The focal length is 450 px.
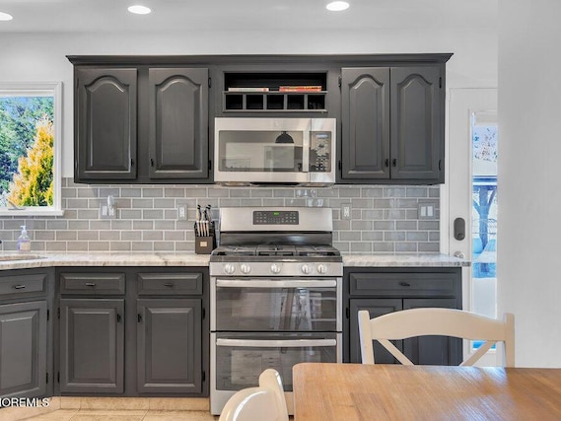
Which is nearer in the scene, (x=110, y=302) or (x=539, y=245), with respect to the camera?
(x=539, y=245)

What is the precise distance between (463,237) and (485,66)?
4.05 ft

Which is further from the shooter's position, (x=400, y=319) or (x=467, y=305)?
(x=467, y=305)

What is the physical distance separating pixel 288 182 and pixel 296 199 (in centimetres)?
34

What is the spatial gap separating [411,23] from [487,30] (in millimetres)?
576

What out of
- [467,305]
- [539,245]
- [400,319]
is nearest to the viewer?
[400,319]

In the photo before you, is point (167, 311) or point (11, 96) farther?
point (11, 96)

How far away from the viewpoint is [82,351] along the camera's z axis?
2731 mm

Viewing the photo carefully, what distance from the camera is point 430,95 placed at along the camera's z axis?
3.03 meters

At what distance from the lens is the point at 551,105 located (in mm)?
1752

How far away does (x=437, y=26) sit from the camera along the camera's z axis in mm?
3273

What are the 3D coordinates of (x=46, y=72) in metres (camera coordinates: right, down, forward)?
(-1.72, -1.02, 3.29)

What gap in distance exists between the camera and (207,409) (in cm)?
284

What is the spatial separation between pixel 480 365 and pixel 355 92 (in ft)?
6.75

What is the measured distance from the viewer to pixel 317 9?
9.72 feet

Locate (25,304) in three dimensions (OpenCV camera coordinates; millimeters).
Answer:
(-1499, 550, 2621)

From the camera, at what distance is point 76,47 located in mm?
3308

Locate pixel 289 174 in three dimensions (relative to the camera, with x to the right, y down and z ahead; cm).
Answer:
(6, -24, 298)

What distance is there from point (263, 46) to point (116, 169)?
1.37 m

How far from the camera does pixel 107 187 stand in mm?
3311

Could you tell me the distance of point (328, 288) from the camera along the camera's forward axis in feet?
8.95

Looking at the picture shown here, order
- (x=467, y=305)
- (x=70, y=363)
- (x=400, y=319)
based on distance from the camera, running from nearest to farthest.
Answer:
(x=400, y=319) < (x=70, y=363) < (x=467, y=305)

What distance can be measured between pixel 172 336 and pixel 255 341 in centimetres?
51
